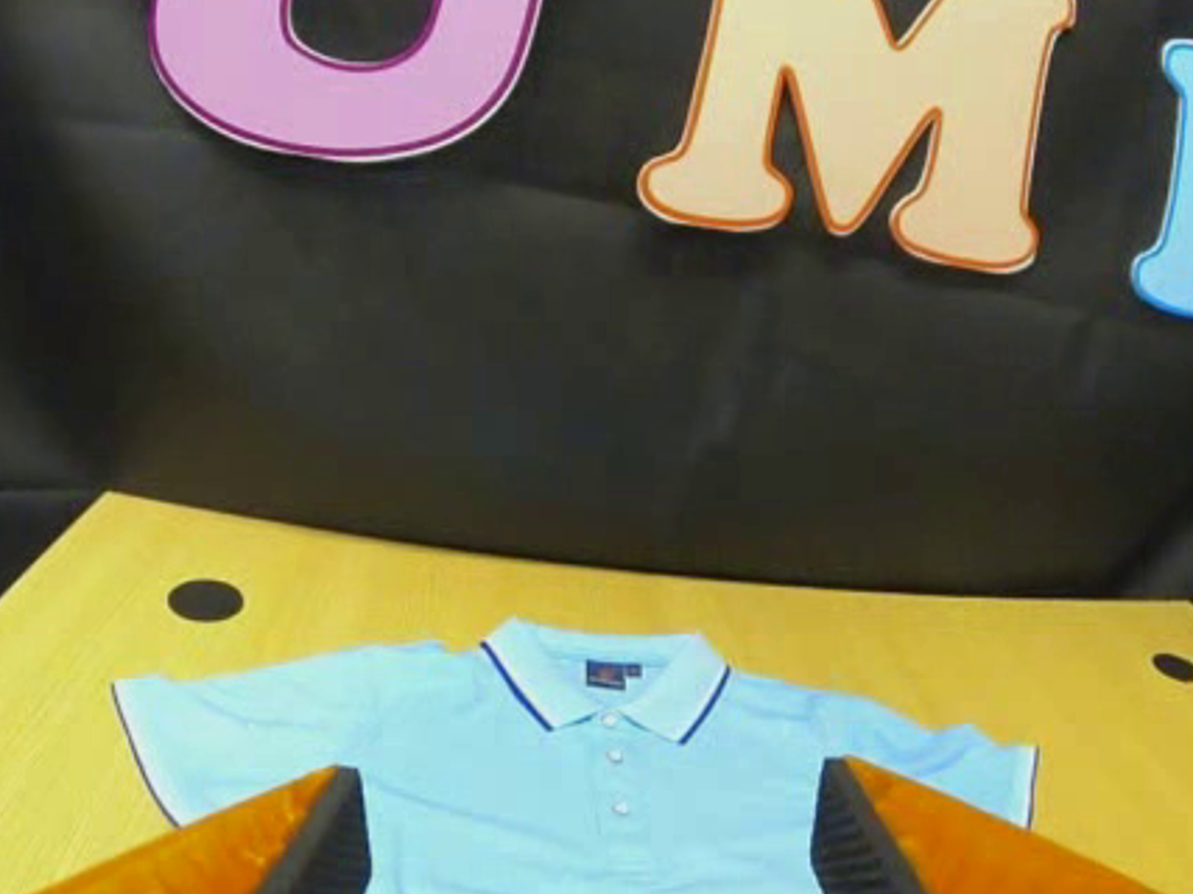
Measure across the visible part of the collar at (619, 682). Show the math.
Actual size: about 13.8 cm
Edge pixels: (502, 673), (722, 691)
Size in the image = sqrt((722 - 502)^2 + (691 - 673)^2) = 221 px
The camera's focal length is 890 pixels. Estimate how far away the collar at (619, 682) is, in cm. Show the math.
Distance = focal length * actual size / size in the image = 890 * 13.8 / 221 = 55.6 cm
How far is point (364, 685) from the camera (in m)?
0.49
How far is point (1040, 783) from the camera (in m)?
0.48
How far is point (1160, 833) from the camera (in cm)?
42.5
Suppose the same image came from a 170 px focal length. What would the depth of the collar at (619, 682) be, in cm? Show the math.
Distance = focal length * actual size / size in the image = 170 * 13.8 / 221 = 10.6 cm
